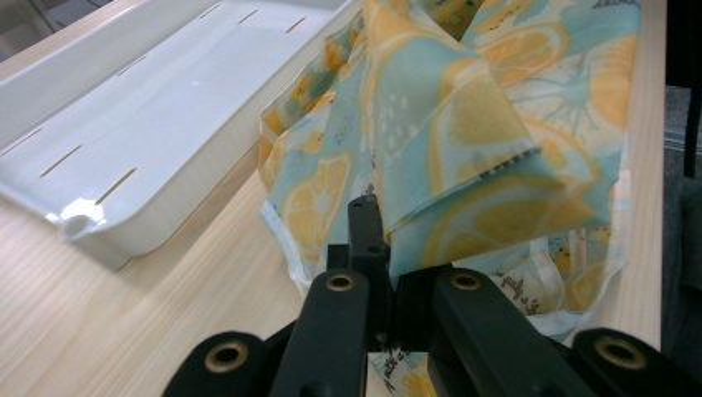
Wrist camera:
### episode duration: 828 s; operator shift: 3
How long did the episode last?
828 s

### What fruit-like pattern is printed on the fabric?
Yellow-orange citrus slices

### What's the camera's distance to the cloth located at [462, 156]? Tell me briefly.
That's 6.7 cm.

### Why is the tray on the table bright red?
It isn't red; it's white.

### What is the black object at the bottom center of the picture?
A robot gripper

